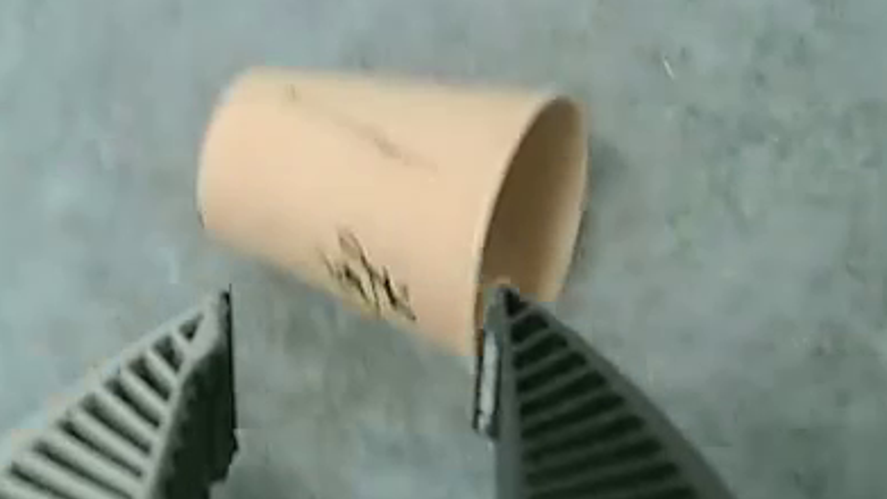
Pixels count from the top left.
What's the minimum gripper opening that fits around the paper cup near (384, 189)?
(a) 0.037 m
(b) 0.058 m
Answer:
(b)
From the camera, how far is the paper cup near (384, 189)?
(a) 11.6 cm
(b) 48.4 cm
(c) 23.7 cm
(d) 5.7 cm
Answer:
(c)
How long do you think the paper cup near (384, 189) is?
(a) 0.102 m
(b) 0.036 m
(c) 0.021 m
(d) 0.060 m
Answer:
(a)
